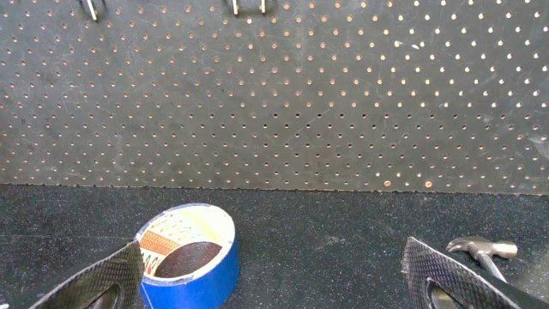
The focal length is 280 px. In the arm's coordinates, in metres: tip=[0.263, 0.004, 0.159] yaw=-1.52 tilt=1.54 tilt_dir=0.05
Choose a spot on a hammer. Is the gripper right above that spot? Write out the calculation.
Hammer: at (481, 248)
Going straight down, the gripper lands: below the picture
Gap right in the picture ≈ 0.192 m
Gap up in the picture ≈ 0.117 m
Picture right, in the arm's axes = (cos(yaw), sin(yaw)) = (cos(-1.52), sin(-1.52)) = (0.051, -0.999)
Picture up, in the arm's axes = (-sin(yaw), cos(yaw)) = (0.999, 0.051)
Move = gap right × picture right + gap up × picture up = 0.192 × (0.051, -0.999) + 0.117 × (0.999, 0.051) = (0.127, -0.186) m
Goal = tip + move = (0.263, 0.004) + (0.127, -0.186) = (0.390, -0.182) m
Distance to move = √(0.127² + (-0.186)²) = 0.225 m
Lined up (within 0.02 m)? 0.225 ≥ 0.02, so no
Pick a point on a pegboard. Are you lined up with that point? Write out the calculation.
Pegboard: at (371, 94)
Going straight down, the gripper lands: below the picture
Gap right in the picture ≈ 0.103 m
Gap up in the picture ≈ 0.232 m
Picture right, in the arm's axes = (cos(yaw), sin(yaw)) = (cos(-1.52), sin(-1.52)) = (0.051, -0.999)
Picture up, in the arm's axes = (-sin(yaw), cos(yaw)) = (0.999, 0.051)
Move = gap right × picture right + gap up × picture up = 0.103 × (0.051, -0.999) + 0.232 × (0.999, 0.051) = (0.237, -0.091) m
Goal = tip + move = (0.263, 0.004) + (0.237, -0.091) = (0.500, -0.087) m
Distance to move = √(0.237² + (-0.091)²) = 0.254 m
Lined up (within 0.02 m)? 0.254 ≥ 0.02, so no
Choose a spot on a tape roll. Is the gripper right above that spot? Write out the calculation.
Tape roll: at (187, 237)
Going straight down, the gripper lands: below the picture
Gap right in the picture ≈ -0.096 m
Gap up in the picture ≈ 0.140 m
Picture right, in the arm's axes = (cos(yaw), sin(yaw)) = (cos(-1.52), sin(-1.52)) = (0.051, -0.999)
Picture up, in the arm's axes = (-sin(yaw), cos(yaw)) = (0.999, 0.051)
Move = gap right × picture right + gap up × picture up = -0.096 × (0.051, -0.999) + 0.140 × (0.999, 0.051) = (0.135, 0.103) m
Goal = tip + move = (0.263, 0.004) + (0.135, 0.103) = (0.398, 0.107) m
Distance to move = √(0.135² + 0.103²) = 0.170 m
Lined up (within 0.02 m)? 0.170 ≥ 0.02, so no
